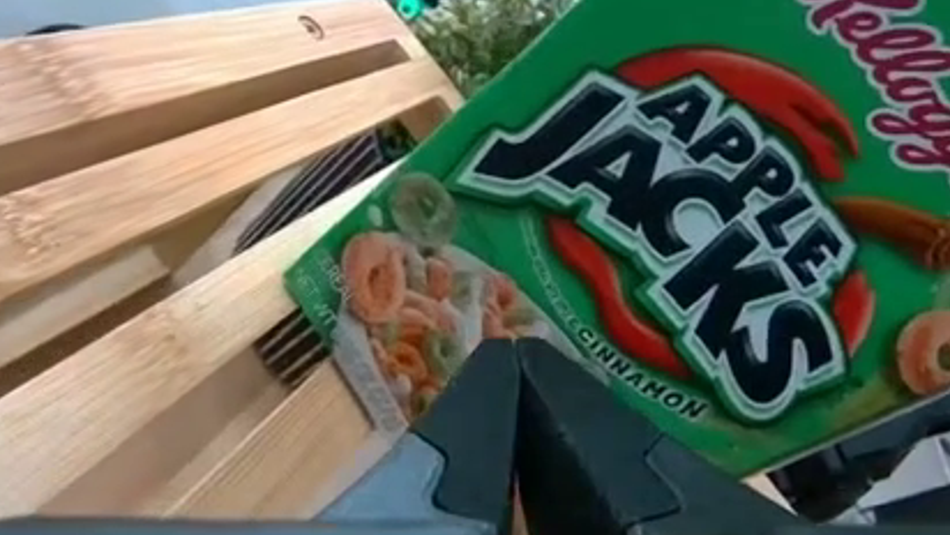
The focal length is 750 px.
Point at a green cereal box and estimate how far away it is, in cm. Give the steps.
Pixel: (803, 187)
Edges: (558, 23), (908, 406)
Apparent size = √((908 − 558)² + (406 − 23)²) = 519 px
Real size ≈ 7.4 cm
Distance from the camera = focal length × real size / apparent size = 750 × 7.4 / 519 = 10.7 cm
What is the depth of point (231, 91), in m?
0.177
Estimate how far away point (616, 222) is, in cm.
11.5
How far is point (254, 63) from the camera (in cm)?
18.7
